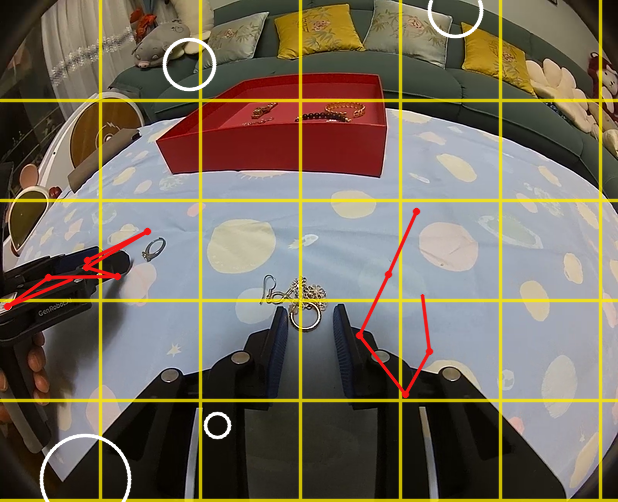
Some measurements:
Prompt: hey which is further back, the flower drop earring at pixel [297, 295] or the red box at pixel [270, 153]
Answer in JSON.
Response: {"answer": "red box"}

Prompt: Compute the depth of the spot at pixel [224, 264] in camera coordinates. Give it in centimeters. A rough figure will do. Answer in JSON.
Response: {"answer_cm": 15}

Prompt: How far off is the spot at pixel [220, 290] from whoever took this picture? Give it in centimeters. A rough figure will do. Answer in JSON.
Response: {"answer_cm": 14}

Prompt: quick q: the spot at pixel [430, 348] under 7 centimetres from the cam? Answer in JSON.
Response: {"answer": false}

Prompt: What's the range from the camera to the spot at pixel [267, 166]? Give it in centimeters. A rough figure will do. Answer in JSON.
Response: {"answer_cm": 21}

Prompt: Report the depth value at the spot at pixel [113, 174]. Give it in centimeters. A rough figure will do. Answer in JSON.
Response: {"answer_cm": 29}

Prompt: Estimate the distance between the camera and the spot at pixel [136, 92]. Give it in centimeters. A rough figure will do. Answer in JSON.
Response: {"answer_cm": 78}

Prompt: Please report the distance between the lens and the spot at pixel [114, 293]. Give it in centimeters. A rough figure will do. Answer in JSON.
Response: {"answer_cm": 14}

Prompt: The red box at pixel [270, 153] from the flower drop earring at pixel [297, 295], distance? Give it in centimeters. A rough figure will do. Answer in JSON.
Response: {"answer_cm": 13}

